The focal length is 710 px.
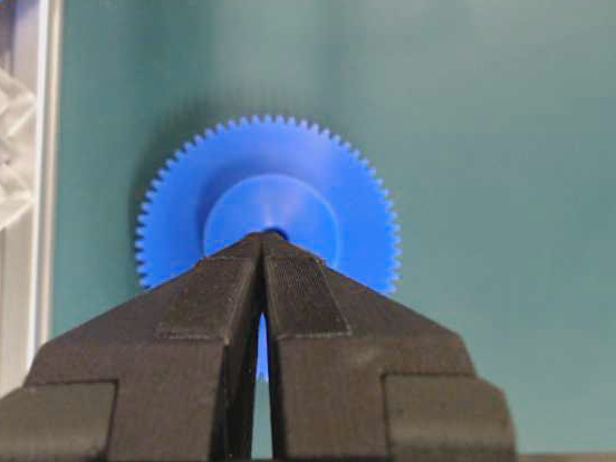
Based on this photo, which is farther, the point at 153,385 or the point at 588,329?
the point at 588,329

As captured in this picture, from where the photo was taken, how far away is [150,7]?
0.963ft

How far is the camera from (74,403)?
0.270 ft

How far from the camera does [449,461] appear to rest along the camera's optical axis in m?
0.07

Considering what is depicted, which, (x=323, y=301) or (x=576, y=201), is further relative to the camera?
(x=576, y=201)

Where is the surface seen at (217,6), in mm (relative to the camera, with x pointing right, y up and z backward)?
(-38, 95, -297)

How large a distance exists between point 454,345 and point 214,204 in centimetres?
18.0

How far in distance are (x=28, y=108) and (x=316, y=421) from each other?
210 mm

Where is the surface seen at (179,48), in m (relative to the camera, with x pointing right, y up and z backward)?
(-0.054, 0.076, -0.293)

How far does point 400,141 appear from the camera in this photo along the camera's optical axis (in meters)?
0.30

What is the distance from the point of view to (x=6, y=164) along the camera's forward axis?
0.25 meters

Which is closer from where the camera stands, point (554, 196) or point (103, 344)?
point (103, 344)

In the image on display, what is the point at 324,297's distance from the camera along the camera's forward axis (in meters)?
0.12

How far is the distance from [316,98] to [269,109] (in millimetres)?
20

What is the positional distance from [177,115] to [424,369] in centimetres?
22.0

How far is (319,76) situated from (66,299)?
0.452 feet

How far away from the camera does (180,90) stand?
0.29 meters

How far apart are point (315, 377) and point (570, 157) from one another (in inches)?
9.93

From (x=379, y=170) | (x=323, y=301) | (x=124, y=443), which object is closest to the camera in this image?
(x=124, y=443)

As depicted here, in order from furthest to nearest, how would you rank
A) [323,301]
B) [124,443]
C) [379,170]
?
1. [379,170]
2. [323,301]
3. [124,443]

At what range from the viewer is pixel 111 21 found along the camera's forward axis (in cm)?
29.0

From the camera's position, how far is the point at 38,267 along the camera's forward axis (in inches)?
10.00

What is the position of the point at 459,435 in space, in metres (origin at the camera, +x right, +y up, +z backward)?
(0.016, -0.021, -0.075)
